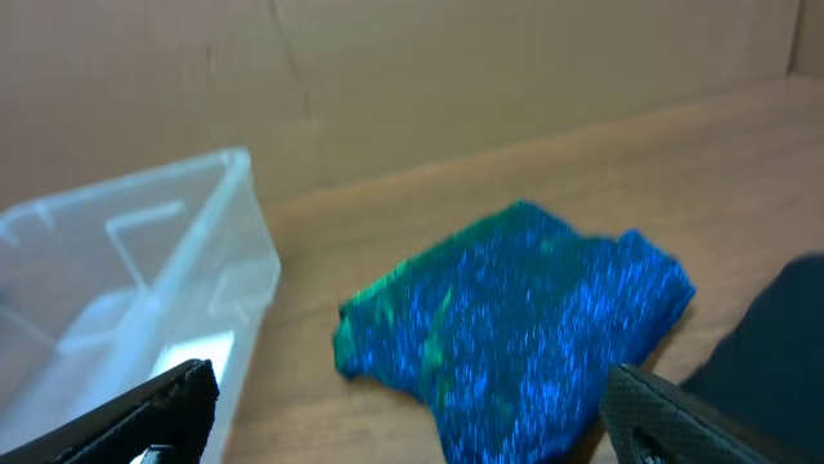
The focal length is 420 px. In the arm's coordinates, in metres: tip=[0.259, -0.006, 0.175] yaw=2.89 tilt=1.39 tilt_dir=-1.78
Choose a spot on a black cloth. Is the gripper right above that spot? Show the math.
Black cloth: at (760, 380)
Spot straight below the gripper: below the image
Error right in the image ≈ 0.174 m
Error up in the image ≈ 0.095 m
Image right, in the arm's axes = (cos(yaw), sin(yaw)) = (cos(2.89), sin(2.89)) = (-0.969, 0.249)
Image up, in the arm's axes = (-sin(yaw), cos(yaw)) = (-0.249, -0.969)
Move = error right * image right + error up * image up = 0.174 * (-0.969, 0.249) + 0.095 * (-0.249, -0.969) = (-0.192, -0.049) m
Goal = tip + move = (0.259, -0.006) + (-0.192, -0.049) = (0.067, -0.055) m
Length of the move = sqrt((-0.192)^2 + (-0.049)^2) = 0.198 m
Lined up (within 0.02 m)? 0.198 >= 0.02, so no
